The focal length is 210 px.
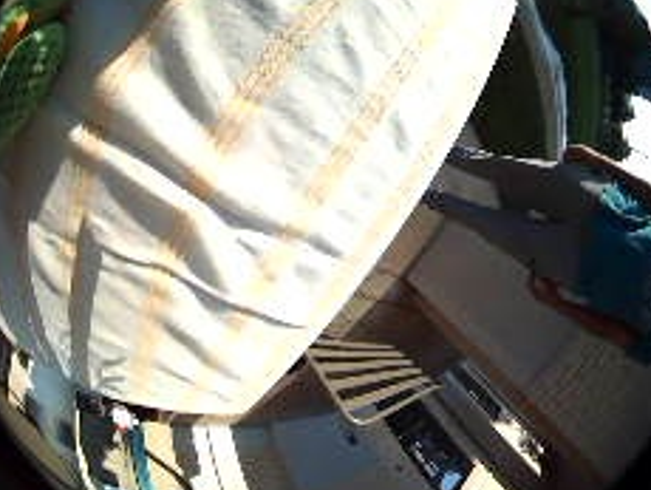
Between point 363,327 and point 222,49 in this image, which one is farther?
point 363,327

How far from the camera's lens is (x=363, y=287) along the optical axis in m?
1.450

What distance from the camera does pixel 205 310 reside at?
142 mm

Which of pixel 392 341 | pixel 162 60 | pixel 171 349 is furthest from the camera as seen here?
pixel 392 341

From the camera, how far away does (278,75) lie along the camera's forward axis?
83mm

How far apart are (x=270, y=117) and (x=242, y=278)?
4.05 inches

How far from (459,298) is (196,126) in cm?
158.7

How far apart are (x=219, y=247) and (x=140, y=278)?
0.197 feet

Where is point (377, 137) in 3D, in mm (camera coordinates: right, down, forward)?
(35, -69, 125)

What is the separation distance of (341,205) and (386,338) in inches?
90.12

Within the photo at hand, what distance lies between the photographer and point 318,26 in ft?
0.244

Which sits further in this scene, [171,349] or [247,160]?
[171,349]

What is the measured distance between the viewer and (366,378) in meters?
0.393

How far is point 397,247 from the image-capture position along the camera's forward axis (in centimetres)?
138.3

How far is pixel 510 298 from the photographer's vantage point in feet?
3.307

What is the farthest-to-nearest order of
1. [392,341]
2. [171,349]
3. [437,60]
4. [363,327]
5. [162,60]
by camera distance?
[392,341] → [363,327] → [171,349] → [437,60] → [162,60]

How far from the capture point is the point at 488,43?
0.113m

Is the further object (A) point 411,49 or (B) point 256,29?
(A) point 411,49

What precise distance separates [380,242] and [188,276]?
0.484 feet

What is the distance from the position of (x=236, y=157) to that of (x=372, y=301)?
1623 millimetres

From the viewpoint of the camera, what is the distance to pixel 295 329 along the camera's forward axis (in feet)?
0.640

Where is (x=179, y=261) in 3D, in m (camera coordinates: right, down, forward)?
(-0.088, 0.013, 0.115)

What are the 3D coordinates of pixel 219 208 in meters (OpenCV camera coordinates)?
(-0.059, -0.019, 0.109)
